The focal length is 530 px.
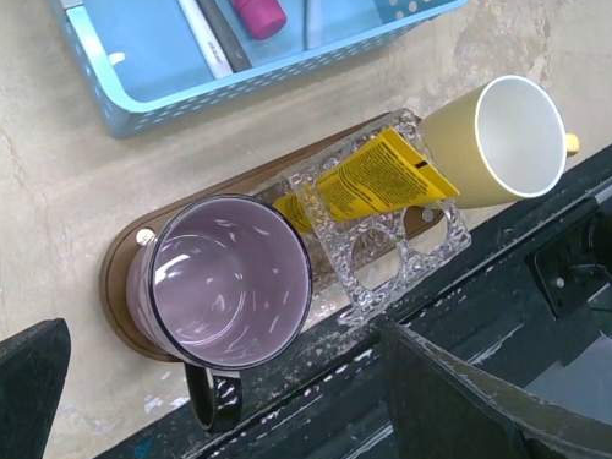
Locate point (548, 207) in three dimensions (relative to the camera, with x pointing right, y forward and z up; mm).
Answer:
(242, 560, 22)

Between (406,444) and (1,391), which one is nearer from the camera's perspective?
(1,391)

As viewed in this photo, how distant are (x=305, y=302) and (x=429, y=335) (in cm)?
21.6

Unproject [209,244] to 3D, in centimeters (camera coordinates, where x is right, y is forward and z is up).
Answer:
(-6.2, 33.3, -0.9)

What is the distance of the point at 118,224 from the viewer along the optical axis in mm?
349

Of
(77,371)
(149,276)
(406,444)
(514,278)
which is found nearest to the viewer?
(406,444)

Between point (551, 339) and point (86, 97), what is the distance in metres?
0.465

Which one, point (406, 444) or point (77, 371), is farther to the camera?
point (77, 371)

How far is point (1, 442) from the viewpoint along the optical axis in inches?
3.90

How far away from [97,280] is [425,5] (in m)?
0.335

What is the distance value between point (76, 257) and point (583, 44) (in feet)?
1.918

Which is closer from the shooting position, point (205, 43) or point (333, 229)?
point (333, 229)

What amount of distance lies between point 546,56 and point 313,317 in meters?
0.393

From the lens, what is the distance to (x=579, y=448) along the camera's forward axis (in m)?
0.069

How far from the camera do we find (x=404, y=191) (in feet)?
0.874

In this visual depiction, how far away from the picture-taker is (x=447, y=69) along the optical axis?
0.518 meters

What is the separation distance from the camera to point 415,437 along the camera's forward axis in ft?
0.390

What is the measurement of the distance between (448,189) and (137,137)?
22.0 cm

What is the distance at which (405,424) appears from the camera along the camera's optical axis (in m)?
0.125

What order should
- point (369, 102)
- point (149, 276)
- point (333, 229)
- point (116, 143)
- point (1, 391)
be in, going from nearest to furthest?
point (1, 391)
point (149, 276)
point (333, 229)
point (116, 143)
point (369, 102)

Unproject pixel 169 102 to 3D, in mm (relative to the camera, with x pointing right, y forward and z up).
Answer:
(-77, 291, 71)

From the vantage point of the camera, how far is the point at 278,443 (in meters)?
0.382

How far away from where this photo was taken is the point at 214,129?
1.288 ft
